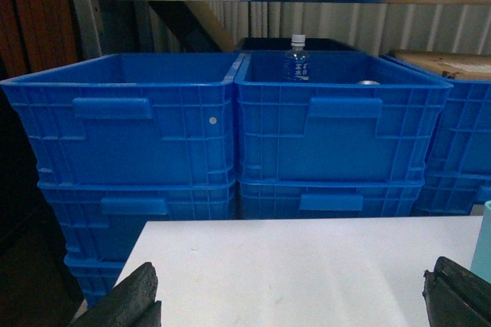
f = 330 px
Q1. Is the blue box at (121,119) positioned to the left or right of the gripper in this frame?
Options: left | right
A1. left

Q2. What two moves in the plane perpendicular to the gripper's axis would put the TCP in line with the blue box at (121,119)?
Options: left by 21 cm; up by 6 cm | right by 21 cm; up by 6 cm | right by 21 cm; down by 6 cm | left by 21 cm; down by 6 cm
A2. left by 21 cm; down by 6 cm

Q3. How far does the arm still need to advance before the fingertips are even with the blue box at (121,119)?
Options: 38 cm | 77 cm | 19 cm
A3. 38 cm

